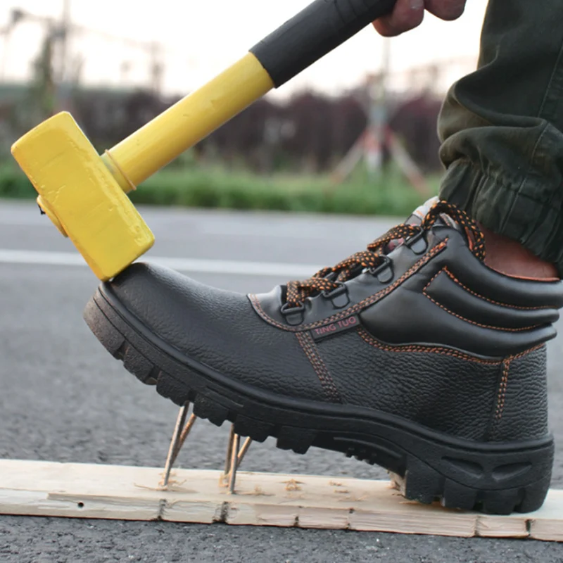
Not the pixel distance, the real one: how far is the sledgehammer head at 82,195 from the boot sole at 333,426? Somewhere around 203 millimeters.
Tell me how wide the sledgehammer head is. Somewhere near 44 millimeters.
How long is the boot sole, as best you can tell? Approximately 299 millimeters.
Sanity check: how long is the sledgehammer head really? It measures roughly 97 millimeters.
